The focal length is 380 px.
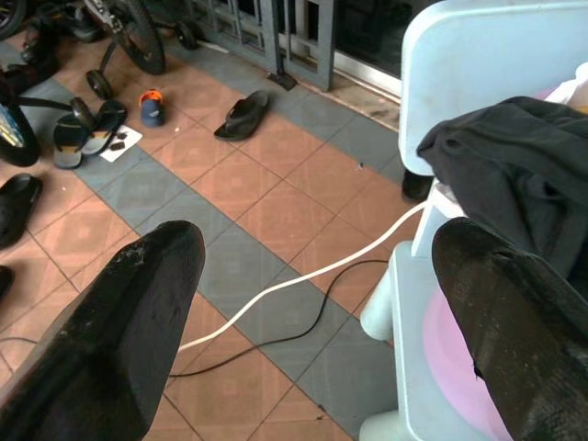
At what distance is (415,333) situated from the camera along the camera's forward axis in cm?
49.0

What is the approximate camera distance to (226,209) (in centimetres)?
99.7

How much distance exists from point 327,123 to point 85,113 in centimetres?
73.9

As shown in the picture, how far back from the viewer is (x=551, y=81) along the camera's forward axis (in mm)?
336

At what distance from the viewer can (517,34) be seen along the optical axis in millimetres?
312

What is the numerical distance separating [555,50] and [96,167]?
1.127 metres

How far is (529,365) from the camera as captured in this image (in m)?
0.064

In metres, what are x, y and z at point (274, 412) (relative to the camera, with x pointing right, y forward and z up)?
(-0.047, 0.746, -0.395)

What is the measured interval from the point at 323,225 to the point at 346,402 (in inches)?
16.34

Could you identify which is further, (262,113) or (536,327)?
(262,113)

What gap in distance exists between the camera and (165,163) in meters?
1.084

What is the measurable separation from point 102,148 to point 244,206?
498 mm

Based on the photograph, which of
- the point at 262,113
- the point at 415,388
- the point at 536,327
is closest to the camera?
the point at 536,327

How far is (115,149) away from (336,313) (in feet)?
2.693

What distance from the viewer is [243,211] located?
3.247 ft

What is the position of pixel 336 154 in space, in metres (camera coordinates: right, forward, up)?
(0.114, 1.067, 0.184)

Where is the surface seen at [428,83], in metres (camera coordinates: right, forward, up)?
(0.123, 0.346, 0.127)

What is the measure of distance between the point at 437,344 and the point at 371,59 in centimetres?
96.7

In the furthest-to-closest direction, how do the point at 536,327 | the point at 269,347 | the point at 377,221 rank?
the point at 377,221
the point at 269,347
the point at 536,327

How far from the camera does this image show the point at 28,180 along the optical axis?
1044mm

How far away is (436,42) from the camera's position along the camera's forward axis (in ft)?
1.052

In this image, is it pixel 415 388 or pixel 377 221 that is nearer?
pixel 415 388

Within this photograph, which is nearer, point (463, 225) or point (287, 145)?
point (463, 225)
